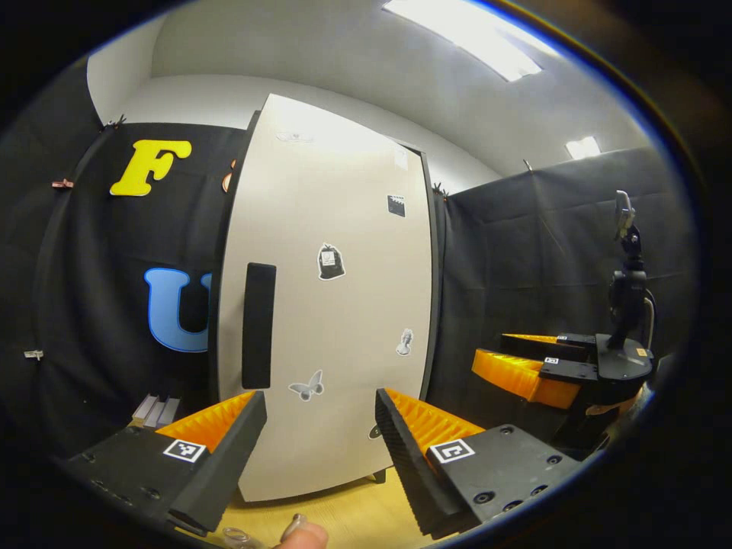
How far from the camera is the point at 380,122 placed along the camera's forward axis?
4.489 feet

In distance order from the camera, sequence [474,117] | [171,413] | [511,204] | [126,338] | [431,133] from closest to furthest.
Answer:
[171,413] < [126,338] < [511,204] < [474,117] < [431,133]

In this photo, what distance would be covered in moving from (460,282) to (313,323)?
1.206 m

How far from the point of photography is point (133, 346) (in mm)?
471

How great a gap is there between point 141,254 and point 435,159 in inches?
73.32

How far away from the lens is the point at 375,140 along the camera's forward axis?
0.438m

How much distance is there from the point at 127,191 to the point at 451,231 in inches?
64.14

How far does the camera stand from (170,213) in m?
0.605

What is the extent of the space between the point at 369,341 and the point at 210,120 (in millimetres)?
1230

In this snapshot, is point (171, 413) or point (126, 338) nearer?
point (171, 413)

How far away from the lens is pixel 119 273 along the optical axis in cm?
47.6

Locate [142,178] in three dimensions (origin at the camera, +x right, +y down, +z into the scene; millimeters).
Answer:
(-778, -413, 536)

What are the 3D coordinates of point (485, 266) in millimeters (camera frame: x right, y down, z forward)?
(692, -53, 1289)

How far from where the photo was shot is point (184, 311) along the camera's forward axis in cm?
59.4

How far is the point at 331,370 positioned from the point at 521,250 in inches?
48.89

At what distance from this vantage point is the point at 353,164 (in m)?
0.395

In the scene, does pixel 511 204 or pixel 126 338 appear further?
pixel 511 204

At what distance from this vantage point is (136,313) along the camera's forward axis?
19.64 inches

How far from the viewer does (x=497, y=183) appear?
48.31 inches

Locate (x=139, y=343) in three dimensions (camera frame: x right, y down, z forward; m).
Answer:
(-0.695, 0.252, 0.488)

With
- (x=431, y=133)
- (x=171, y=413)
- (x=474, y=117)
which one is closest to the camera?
(x=171, y=413)

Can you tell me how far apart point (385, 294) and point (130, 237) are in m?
0.818

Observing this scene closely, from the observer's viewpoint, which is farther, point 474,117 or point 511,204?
point 474,117
